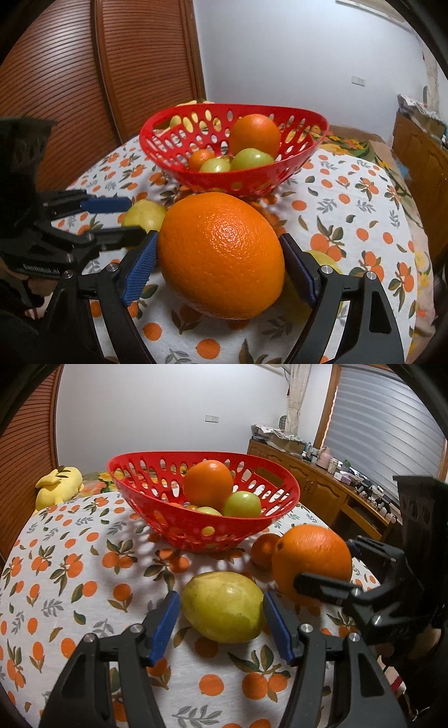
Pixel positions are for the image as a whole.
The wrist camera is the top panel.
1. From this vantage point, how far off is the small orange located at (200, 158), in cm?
25.3 centimetres
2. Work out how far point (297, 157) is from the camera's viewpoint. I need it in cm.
13.2 centimetres
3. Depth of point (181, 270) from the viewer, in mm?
78 millimetres
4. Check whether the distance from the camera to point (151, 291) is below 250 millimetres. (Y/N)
Y
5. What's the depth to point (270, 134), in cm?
22.7 centimetres
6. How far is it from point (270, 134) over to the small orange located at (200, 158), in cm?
10.6 centimetres
